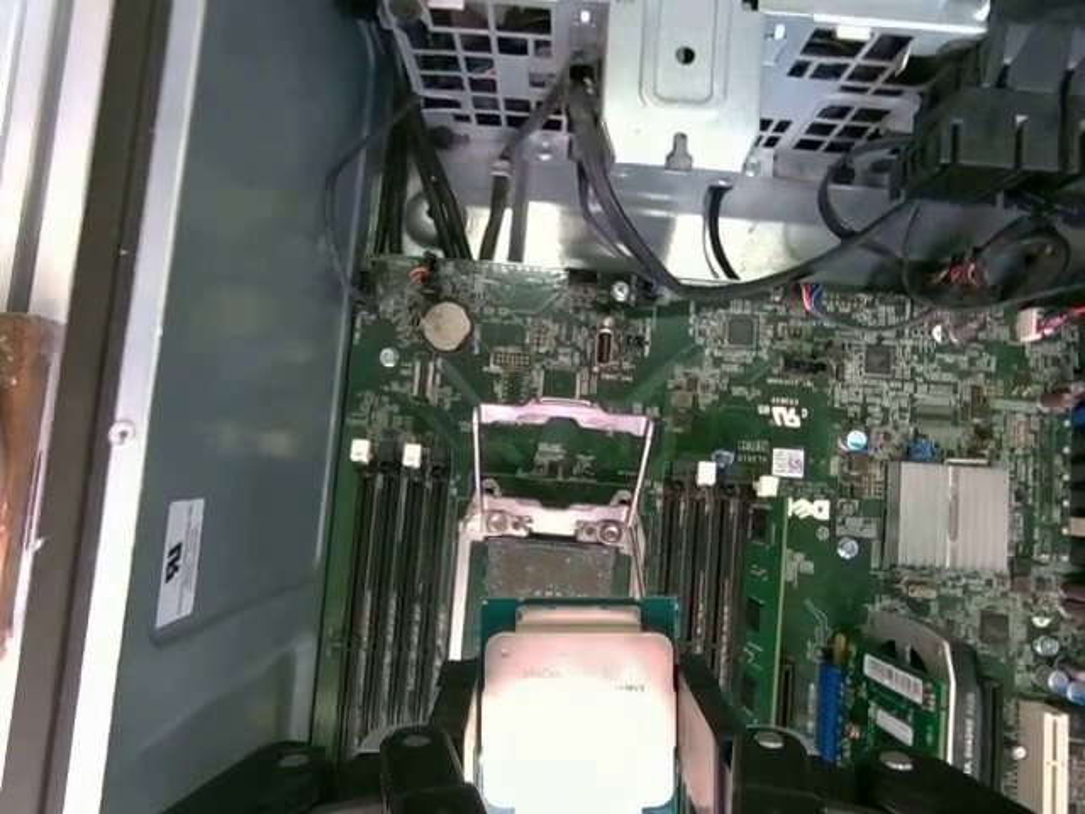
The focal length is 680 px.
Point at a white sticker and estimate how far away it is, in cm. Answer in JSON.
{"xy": [187, 512], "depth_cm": 16.8}
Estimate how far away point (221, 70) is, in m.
0.172
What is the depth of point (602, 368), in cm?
28.1
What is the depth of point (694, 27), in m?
0.207
